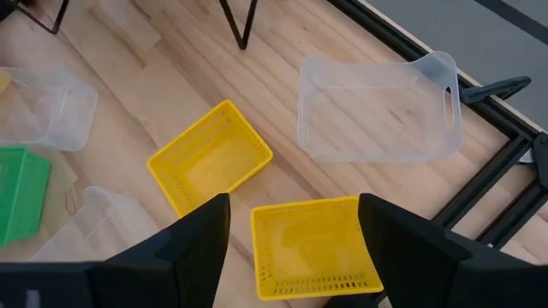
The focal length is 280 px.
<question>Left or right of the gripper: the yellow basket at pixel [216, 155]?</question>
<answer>Left.</answer>
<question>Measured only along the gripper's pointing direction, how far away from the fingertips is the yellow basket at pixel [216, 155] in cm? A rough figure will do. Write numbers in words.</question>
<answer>Thirty-two centimetres.</answer>
